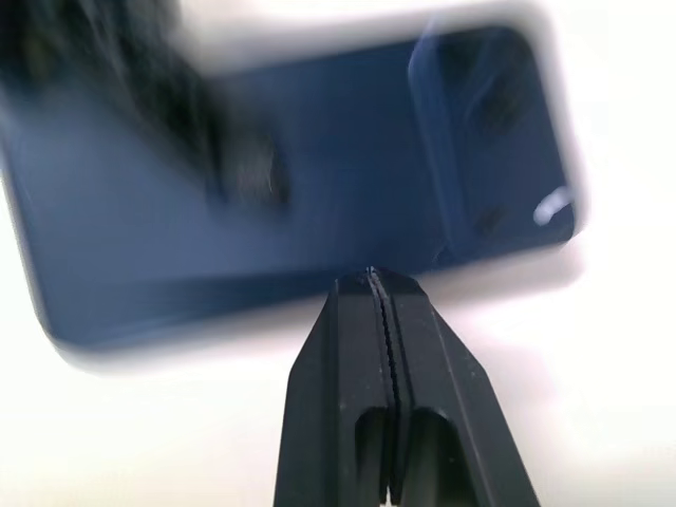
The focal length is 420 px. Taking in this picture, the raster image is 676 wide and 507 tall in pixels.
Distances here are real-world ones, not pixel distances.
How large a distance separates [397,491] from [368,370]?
20 millimetres

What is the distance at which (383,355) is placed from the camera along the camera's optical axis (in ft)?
0.21

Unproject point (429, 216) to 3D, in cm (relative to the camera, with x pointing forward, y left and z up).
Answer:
(10.4, -2.4, 0.9)

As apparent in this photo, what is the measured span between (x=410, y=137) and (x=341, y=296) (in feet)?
0.17

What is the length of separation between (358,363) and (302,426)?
12 millimetres

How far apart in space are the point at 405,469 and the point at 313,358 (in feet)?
0.07

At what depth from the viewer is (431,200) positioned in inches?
4.11

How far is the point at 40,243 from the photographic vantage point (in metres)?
0.10

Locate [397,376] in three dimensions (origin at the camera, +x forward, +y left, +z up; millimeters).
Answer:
(62, -10, -18)

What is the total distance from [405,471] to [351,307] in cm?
2.7

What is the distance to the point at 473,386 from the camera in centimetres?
6.2

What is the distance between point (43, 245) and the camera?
0.315 ft

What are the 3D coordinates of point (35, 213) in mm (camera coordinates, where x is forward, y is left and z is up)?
(96, 69, 9)

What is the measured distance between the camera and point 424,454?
0.193ft

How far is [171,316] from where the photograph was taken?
95 mm

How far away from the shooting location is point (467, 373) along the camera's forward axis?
6.4cm

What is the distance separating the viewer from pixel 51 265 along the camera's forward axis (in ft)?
0.32

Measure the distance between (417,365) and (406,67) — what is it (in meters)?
0.08
